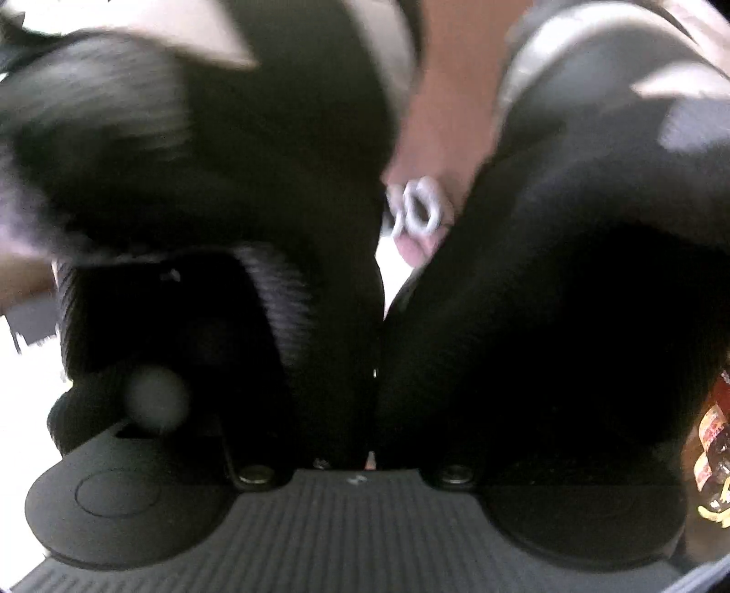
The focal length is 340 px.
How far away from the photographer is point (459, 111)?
882 millimetres

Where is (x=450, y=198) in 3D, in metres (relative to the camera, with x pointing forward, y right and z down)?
(0.991, 0.269, -0.310)

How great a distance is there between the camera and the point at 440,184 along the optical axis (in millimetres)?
989

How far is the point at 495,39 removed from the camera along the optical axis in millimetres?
741

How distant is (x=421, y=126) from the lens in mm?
953

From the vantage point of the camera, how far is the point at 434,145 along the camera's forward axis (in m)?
0.96

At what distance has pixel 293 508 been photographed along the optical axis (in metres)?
0.05

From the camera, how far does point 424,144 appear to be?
0.97 meters

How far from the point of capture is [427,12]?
789 mm

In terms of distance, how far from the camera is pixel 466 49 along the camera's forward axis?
31.19 inches

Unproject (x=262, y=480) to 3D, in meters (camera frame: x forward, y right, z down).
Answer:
(0.055, -0.019, 0.034)
